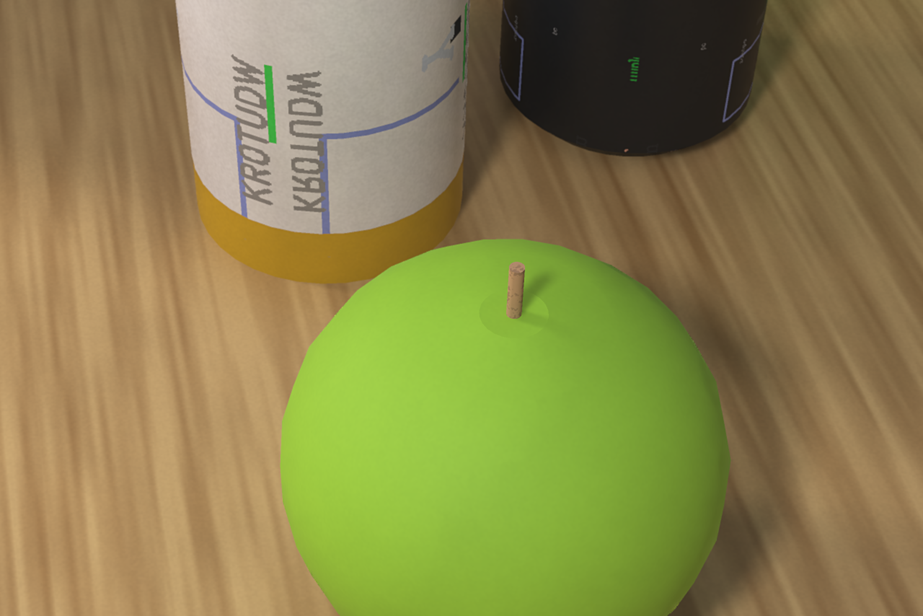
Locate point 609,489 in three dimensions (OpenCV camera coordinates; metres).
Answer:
(0.023, 0.028, 0.271)

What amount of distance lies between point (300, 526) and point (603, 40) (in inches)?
5.94

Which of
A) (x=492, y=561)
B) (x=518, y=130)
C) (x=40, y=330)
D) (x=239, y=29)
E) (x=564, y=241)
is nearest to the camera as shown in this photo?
(x=492, y=561)

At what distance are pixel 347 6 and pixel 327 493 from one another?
0.339ft

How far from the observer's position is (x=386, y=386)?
0.277m

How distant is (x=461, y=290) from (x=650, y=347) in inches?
1.26

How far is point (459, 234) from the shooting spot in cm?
40.0

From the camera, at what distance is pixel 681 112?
40.6 cm

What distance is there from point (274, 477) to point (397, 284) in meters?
0.072

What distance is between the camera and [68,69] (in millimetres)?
439

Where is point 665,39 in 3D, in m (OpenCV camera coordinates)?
(0.045, -0.060, 0.390)

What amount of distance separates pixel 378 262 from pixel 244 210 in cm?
3.2

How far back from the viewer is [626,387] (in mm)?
277

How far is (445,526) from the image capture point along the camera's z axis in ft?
0.885

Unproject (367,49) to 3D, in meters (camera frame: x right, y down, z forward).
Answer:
(-0.018, -0.051, 0.344)

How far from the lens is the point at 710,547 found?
11.70 inches

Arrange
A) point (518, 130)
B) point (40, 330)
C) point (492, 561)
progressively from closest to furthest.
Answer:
1. point (492, 561)
2. point (40, 330)
3. point (518, 130)

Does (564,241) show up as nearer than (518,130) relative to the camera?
Yes

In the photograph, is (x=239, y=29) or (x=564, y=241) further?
(x=564, y=241)

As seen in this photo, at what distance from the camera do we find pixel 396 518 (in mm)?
273

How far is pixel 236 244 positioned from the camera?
0.388 metres

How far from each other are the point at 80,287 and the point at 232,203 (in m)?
0.039

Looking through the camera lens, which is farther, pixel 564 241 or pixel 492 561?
pixel 564 241
